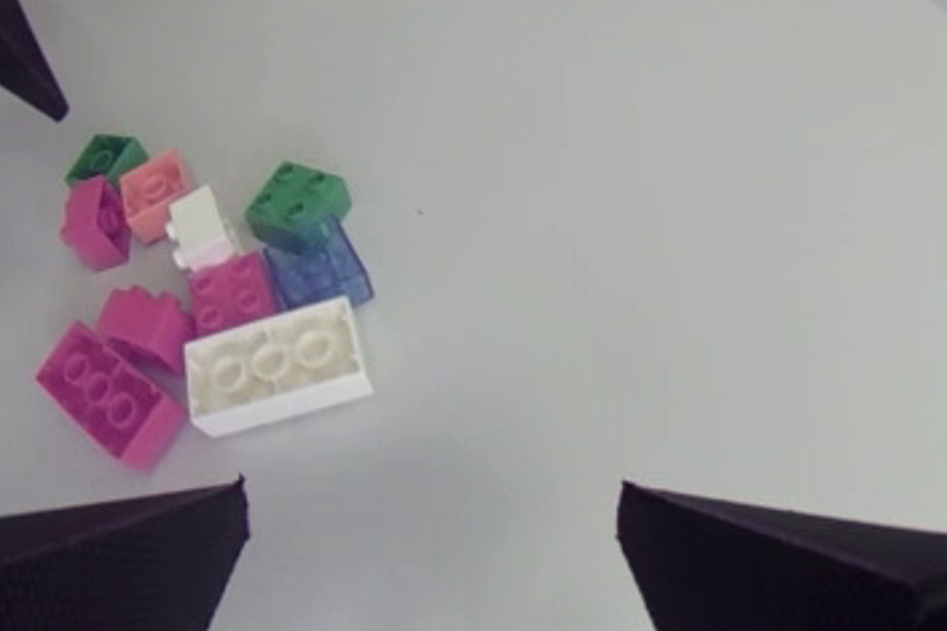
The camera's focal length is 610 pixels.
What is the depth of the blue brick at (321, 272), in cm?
23.6
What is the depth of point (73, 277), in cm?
25.8
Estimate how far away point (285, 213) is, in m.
0.231
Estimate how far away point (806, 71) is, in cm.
28.0
